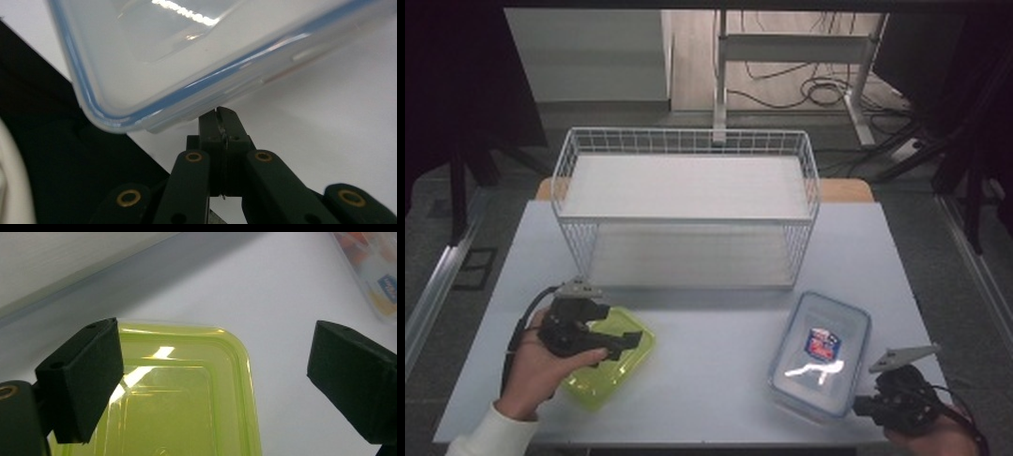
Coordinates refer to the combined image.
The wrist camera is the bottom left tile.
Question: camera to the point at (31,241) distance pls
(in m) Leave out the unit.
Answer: 0.200

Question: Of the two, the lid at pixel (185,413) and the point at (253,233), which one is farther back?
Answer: point at (253,233)

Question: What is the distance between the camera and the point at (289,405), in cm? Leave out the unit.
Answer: 20.9

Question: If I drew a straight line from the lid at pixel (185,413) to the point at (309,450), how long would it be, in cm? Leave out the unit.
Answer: 10.4

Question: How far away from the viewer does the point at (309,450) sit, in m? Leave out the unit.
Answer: 0.199

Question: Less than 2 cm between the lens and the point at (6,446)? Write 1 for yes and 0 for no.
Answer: 0

